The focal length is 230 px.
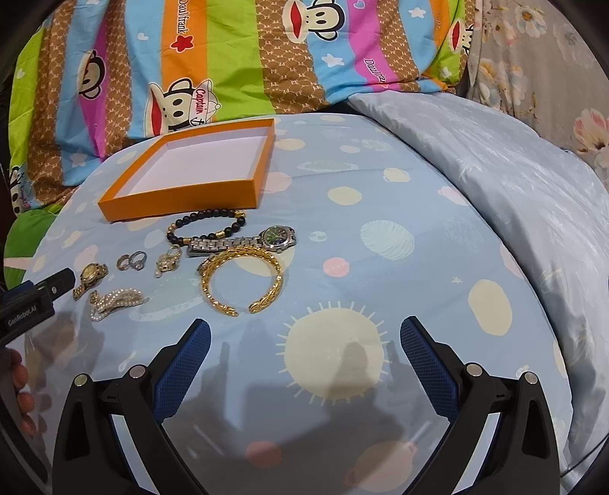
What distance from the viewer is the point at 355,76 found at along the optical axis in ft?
1.64

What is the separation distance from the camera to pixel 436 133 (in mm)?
316

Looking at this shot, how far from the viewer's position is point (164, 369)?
66 millimetres

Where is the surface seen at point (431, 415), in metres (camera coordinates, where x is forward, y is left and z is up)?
(0.103, -0.075, -0.096)

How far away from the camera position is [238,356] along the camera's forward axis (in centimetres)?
13.2

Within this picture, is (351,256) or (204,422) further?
(351,256)

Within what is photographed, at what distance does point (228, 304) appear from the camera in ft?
0.51

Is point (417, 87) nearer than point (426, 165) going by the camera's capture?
No

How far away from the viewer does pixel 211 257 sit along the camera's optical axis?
176 mm

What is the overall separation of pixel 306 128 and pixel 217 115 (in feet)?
0.92

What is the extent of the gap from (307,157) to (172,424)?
316mm

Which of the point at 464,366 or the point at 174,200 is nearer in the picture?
the point at 464,366

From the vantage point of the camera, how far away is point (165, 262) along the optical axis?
18.0 centimetres

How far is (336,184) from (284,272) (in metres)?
0.13

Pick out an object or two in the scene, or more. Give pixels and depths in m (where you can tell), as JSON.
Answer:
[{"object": "pale blue duvet", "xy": [513, 182]}, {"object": "orange box", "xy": [178, 194], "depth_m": 0.204}, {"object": "small gold charm", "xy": [167, 262], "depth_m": 0.179}, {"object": "striped cartoon quilt", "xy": [228, 57]}, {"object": "gold cuff bracelet", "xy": [243, 280]}, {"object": "gold watch", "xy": [91, 274]}]

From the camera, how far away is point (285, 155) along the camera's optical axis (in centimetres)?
30.2

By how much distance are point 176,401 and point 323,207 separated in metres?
0.20

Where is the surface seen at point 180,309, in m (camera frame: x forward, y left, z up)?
(0.151, 0.090, -0.038)
